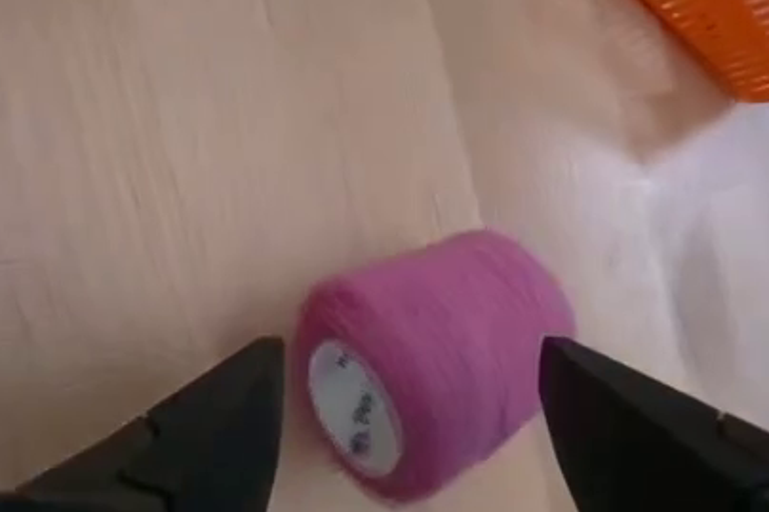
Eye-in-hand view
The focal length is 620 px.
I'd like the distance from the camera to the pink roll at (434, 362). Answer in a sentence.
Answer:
The pink roll at (434, 362) lies at roughly 0.116m from the camera.
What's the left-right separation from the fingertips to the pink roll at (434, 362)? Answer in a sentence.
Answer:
The horizontal offset in the image from the tool tip to the pink roll at (434, 362) is 0.003m right.
